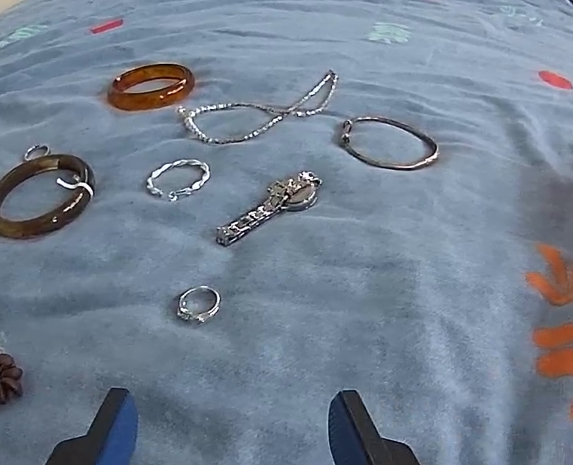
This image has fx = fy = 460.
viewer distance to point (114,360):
18.4 cm
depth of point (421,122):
33.4 cm
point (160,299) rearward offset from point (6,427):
5.4 cm
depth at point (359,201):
25.9 cm
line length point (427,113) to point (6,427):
34.5 cm
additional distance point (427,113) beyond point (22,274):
12.1 cm
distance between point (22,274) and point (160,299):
8.7 cm
